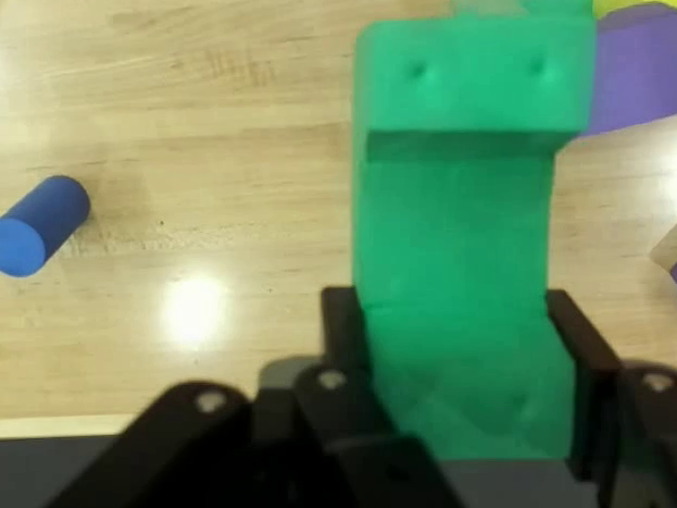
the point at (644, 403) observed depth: 12.2 centimeters
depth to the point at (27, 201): 48.3 centimeters
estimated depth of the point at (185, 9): 47.8 centimeters
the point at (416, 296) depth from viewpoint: 15.6 centimeters
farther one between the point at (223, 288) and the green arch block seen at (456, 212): the point at (223, 288)
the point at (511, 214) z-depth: 15.3 centimeters
